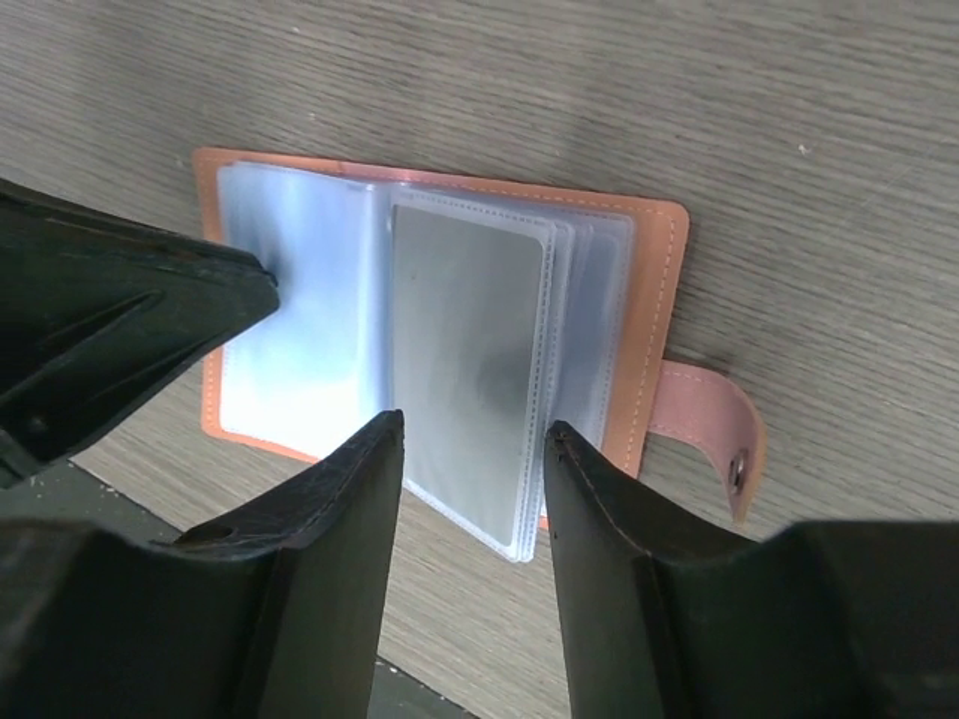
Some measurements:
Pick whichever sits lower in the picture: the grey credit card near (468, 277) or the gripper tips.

the gripper tips

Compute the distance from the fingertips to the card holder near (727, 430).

2.6 in

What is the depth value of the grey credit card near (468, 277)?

6.1 in

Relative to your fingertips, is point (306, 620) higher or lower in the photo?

lower

